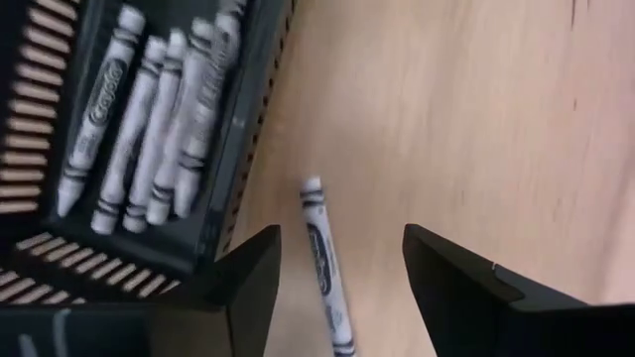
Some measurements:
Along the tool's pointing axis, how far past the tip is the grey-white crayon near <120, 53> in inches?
1.6 in.
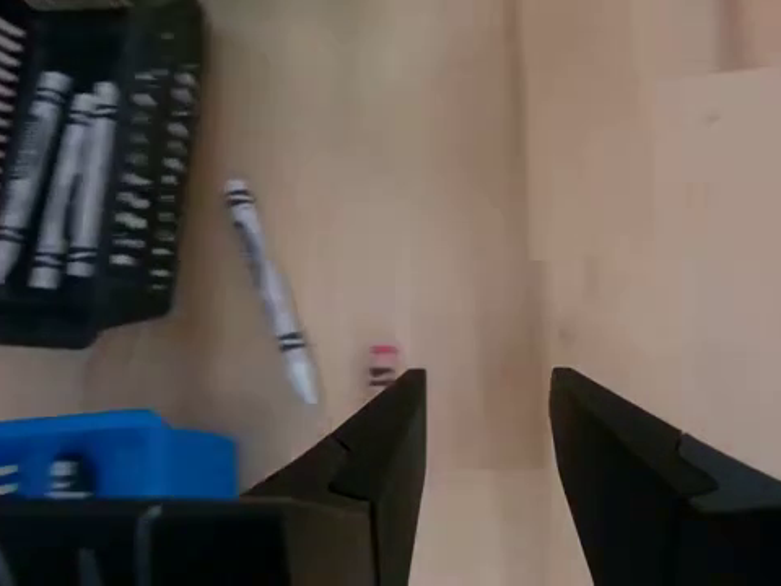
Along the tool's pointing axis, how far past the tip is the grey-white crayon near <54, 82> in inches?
5.6 in.
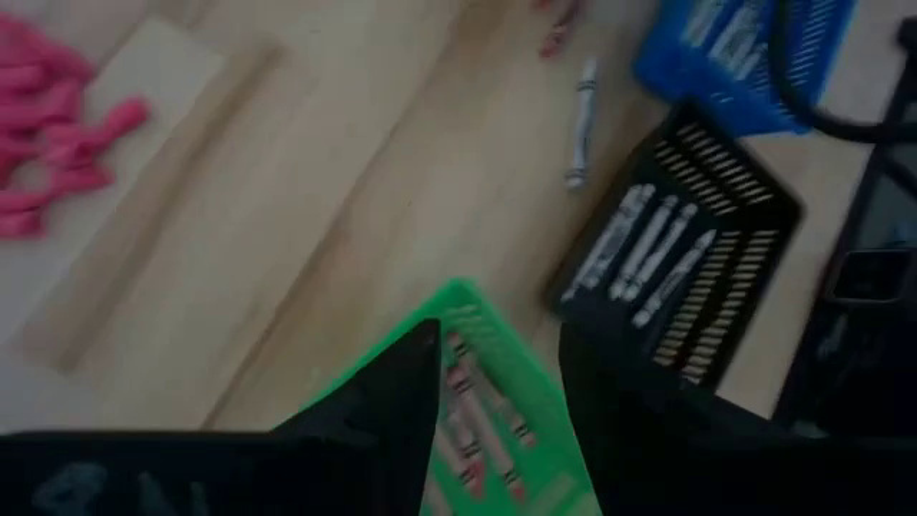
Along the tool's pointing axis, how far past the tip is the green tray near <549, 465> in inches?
4.9 in.
